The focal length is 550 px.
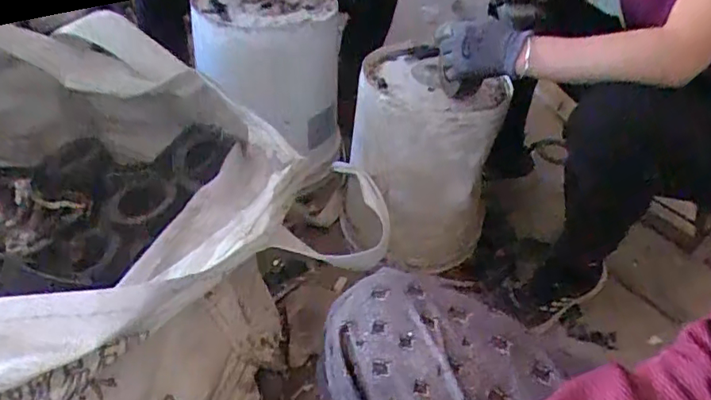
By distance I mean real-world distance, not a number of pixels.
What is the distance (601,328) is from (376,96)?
606mm

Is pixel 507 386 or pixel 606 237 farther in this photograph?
pixel 606 237

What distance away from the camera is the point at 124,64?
36.33 inches

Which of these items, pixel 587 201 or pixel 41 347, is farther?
pixel 587 201

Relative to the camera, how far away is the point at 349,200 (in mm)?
1220

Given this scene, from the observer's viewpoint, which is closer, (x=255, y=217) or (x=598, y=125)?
(x=255, y=217)

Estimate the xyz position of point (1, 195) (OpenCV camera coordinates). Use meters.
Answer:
(-0.632, -0.008, 0.984)

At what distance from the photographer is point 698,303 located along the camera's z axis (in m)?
1.072

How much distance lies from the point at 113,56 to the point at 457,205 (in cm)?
63.7

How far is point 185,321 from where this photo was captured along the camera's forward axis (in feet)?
2.371

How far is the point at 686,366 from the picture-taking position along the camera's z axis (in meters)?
0.329

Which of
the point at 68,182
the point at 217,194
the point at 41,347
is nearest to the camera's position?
the point at 41,347

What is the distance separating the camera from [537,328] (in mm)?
1004

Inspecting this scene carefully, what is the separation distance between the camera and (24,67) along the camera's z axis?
942 mm

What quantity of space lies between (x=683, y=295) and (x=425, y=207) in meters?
0.539

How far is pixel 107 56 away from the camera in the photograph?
0.927 meters

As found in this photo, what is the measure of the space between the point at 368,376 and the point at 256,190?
47.7 centimetres

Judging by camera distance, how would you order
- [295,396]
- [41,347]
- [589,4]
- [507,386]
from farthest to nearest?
[589,4] → [295,396] → [41,347] → [507,386]

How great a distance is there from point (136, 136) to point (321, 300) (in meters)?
0.485

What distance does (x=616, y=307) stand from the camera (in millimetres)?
1025

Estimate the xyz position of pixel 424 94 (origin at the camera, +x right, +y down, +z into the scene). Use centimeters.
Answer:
(11.2, -17.3, 90.3)

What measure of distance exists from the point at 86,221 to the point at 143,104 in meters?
0.240

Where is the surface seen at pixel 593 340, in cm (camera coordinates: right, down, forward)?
(44.8, 26.5, 104.1)
